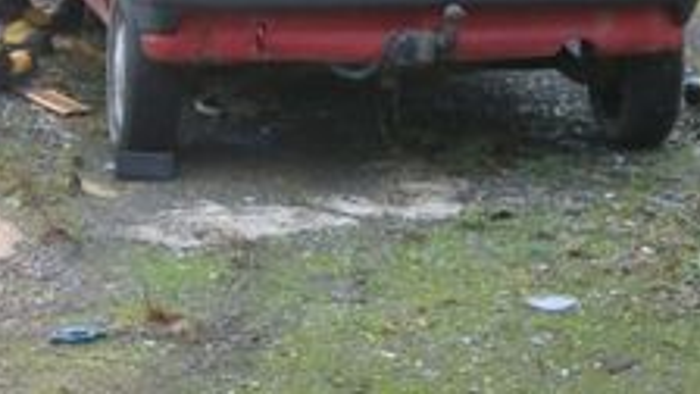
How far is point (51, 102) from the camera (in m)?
6.602
